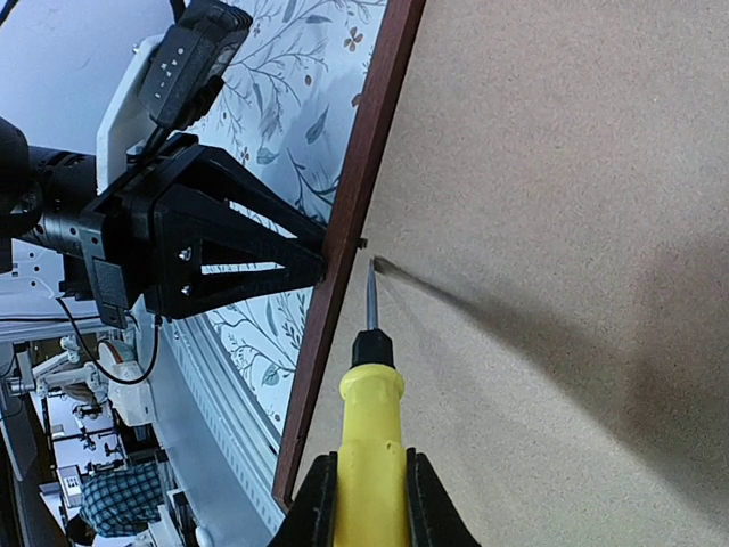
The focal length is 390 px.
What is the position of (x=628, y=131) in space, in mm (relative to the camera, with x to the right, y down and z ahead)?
(74, -40, 88)

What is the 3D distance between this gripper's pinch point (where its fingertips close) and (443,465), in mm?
70

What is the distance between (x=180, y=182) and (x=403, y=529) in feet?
0.540

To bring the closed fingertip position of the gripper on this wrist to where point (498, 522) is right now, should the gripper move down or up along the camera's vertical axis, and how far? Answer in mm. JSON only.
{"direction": "down", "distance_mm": 49}

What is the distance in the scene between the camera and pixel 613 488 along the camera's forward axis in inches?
3.75

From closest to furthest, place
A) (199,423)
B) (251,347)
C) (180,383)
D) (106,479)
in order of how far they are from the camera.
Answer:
(251,347) < (199,423) < (180,383) < (106,479)

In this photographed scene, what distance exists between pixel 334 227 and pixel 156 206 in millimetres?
81

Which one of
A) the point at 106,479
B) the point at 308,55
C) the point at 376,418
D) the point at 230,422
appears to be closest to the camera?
the point at 376,418

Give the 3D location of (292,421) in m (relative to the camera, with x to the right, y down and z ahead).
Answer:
(-0.046, 0.092, 0.226)

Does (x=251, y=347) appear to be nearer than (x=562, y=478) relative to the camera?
No

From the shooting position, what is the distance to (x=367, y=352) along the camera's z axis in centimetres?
11.4

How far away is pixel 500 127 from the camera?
119 millimetres

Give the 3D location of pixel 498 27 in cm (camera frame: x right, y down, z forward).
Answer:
(4.6, -8.6, 11.3)

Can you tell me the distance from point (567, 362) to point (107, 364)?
996 millimetres

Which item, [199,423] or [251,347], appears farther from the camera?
[199,423]

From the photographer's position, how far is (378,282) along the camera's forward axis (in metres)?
0.168

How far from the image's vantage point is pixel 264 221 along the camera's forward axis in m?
0.233

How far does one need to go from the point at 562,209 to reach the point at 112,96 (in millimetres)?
684

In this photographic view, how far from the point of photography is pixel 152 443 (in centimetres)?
281.7

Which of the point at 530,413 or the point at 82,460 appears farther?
the point at 82,460

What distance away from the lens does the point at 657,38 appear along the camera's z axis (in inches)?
2.96

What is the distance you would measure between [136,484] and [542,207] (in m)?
2.820

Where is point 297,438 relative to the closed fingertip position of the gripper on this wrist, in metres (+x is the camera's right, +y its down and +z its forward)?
(-0.044, 0.052, 0.132)

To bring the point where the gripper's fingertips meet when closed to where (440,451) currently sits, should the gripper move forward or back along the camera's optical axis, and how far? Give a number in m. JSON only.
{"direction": "forward", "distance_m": 0.056}

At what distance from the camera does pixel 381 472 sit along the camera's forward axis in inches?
3.06

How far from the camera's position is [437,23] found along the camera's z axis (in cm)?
13.1

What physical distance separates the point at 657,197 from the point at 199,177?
19.2cm
